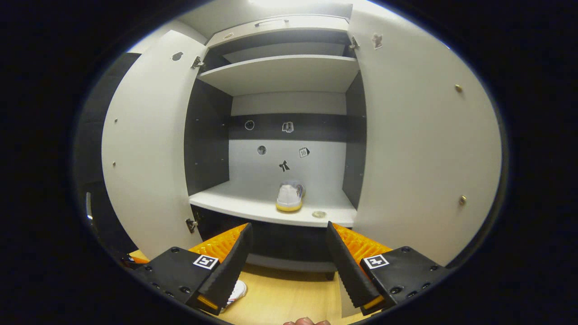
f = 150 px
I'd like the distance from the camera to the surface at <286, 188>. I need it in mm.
321mm.
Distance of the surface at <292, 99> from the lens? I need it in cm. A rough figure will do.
54cm.
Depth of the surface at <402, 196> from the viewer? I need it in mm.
142mm.
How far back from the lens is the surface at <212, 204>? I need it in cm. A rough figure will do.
35cm.
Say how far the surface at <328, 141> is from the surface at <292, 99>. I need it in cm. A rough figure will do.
25cm.
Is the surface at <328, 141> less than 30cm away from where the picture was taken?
No.
